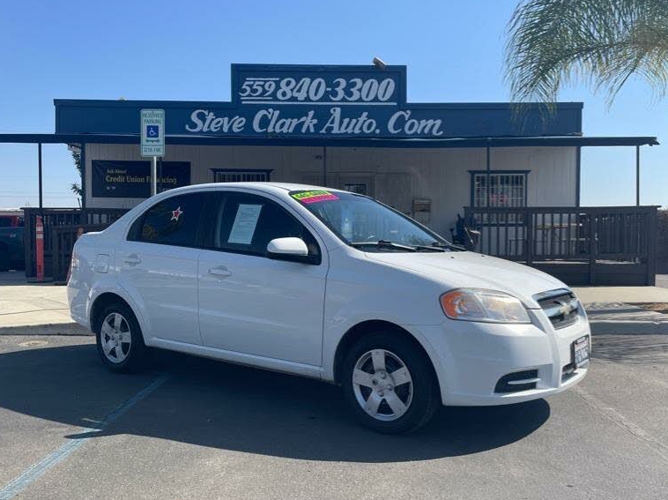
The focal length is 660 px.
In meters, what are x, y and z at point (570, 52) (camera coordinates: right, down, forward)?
(3.52, -2.94, 9.86)

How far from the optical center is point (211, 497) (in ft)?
11.7

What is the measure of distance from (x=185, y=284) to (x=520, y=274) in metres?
2.69

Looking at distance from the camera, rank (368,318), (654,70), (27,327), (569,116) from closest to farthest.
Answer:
(368,318)
(27,327)
(654,70)
(569,116)

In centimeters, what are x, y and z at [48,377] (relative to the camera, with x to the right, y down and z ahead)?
(-265, 119, 619)

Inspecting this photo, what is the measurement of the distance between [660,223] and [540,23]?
36.1 ft

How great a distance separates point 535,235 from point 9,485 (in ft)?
35.8

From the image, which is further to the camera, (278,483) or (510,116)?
(510,116)

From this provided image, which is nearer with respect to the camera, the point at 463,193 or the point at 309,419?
the point at 309,419

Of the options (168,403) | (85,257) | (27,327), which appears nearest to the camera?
(168,403)

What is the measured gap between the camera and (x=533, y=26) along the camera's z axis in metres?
9.79

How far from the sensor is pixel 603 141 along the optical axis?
14663 mm

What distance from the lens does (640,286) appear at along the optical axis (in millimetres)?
12670

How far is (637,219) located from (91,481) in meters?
11.5

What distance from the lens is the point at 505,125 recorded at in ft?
52.6

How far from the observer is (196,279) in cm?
545

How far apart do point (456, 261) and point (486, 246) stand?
9277mm

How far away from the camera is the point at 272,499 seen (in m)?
3.53

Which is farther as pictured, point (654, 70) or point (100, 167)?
point (100, 167)

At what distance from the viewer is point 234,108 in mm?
15845

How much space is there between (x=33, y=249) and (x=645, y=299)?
12.1 metres

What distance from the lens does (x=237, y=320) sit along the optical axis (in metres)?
5.16

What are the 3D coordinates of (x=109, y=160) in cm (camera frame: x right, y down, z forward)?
(-570, -226, 1705)
